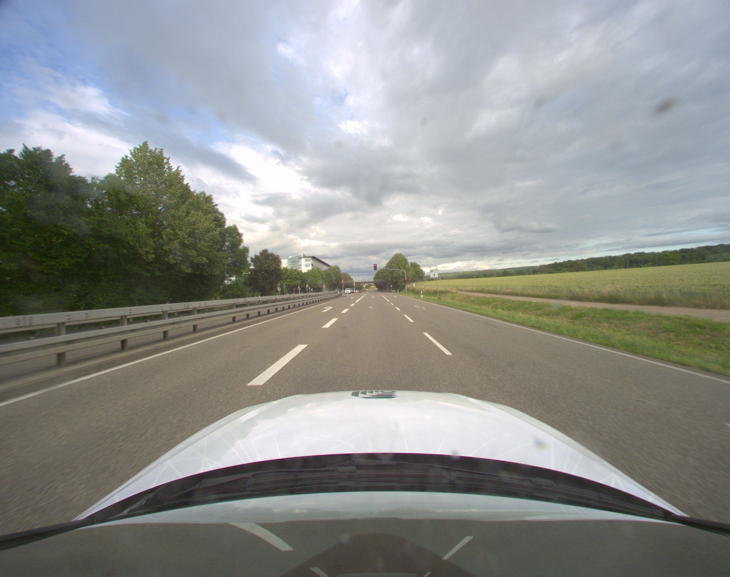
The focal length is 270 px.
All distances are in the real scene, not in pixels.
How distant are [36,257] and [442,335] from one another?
79.2 ft

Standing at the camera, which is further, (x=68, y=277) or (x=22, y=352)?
(x=68, y=277)

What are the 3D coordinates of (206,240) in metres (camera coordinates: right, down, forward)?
(-13.42, -3.78, 22.41)

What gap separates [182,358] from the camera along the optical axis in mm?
6216

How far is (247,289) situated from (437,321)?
118ft

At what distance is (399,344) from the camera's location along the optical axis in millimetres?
7156

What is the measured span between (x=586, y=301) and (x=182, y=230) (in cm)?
2988

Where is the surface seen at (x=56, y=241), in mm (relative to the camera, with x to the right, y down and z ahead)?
(-18787, -2669, 16351)

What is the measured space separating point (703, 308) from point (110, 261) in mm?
32475

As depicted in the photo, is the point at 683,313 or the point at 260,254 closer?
the point at 683,313

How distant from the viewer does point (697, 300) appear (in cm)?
1197

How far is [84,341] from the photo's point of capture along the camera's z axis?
5.50 m

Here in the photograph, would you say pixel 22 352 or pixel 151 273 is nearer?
pixel 22 352

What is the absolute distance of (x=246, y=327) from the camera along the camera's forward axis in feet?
36.4

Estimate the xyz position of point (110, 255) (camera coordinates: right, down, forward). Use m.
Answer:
(-16.70, -2.00, 17.55)

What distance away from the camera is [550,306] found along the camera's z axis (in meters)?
15.6

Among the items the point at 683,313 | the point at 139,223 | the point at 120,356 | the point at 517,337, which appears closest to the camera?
the point at 120,356

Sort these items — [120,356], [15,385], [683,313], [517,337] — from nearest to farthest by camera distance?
[15,385]
[120,356]
[517,337]
[683,313]

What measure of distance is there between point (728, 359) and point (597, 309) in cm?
836

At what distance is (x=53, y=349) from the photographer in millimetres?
4915

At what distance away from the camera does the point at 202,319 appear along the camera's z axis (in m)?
9.23

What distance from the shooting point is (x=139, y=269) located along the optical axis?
19402 millimetres

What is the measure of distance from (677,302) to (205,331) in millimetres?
20165
